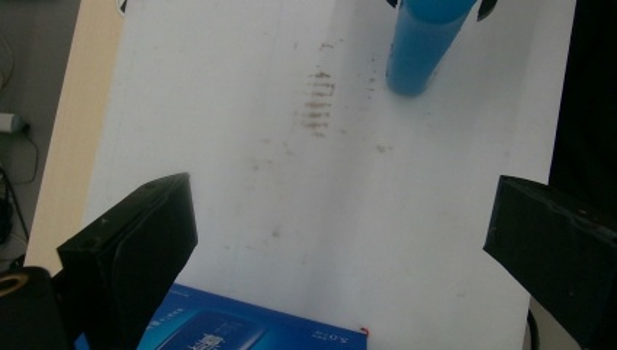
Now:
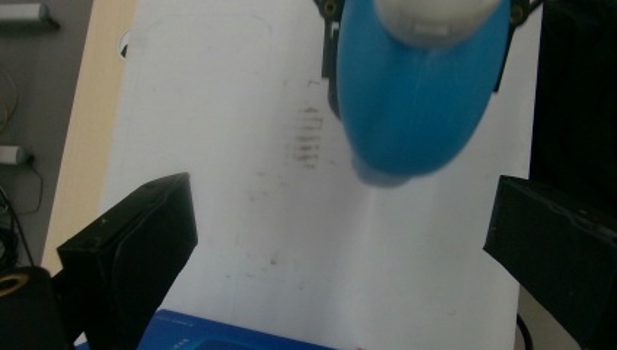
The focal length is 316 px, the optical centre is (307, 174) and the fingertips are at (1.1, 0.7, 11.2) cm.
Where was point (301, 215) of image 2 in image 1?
[307, 185]
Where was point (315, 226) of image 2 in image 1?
[320, 198]
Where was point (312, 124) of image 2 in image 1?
[323, 90]
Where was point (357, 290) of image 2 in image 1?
[361, 266]
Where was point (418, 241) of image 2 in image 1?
[428, 216]
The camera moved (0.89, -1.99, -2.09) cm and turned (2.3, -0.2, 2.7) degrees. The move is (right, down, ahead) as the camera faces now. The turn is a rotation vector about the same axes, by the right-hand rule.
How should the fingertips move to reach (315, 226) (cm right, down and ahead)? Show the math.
Match in image 1: (320, 198)
Lens distortion: small
With the camera's turn undone = (320, 198) rotated by (-2.3, 0.2, -2.7) degrees = (323, 210)
Parallax in y = 210 - 226 = -16 px
Pixels from centre = 210 - 174 = 36 px
Depth = (focal length * move down - pixels from centre * move ahead) / parallax = (316 * (-1.99) - 36 * (-2.09)) / (-16) = (-628.84 - (-75.24)) / (-16) = -553.6 / (-16) = 34.6 cm
Right of the camera = (x - centre x) * depth / focal length = (315 - 307) * 34.6 / 316 = 0.9 cm
Down from the camera = (y - centre y) * depth / focal length = (226 - 174) * 34.6 / 316 = 5.7 cm
From the fingertips = (right, down, depth) - fingertips = (0.9, 5.7, 34.6) - (1.1, 0.7, 11.2) = (-0.2, 5.0, 23.4) cm
Would closing now pinch that exact spot? no
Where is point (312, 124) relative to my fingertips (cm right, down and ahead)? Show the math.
Match in image 1: (323, 90)
Lens distortion: small
With the camera's turn undone = (323, 90) rotated by (-2.3, 0.2, -2.7) degrees = (320, 103)
Parallax in y = 103 - 124 = -21 px
Pixels from centre = 103 - 174 = -71 px
Depth = (focal length * move down - pixels from centre * move ahead) / parallax = (316 * (-1.99) - (-71) * (-2.09)) / (-21) = (-628.84 - 148.39) / (-21) = -777.23 / (-21) = 37.0 cm
Right of the camera = (x - centre x) * depth / focal length = (312 - 307) * 37.0 / 316 = 0.6 cm
Down from the camera = (y - centre y) * depth / focal length = (124 - 174) * 37.0 / 316 = -5.9 cm
From the fingertips = (right, down, depth) - fingertips = (0.6, -5.9, 37.0) - (1.1, 0.7, 11.2) = (-0.5, -6.6, 25.8) cm
Would closing now pinch that exact spot? no
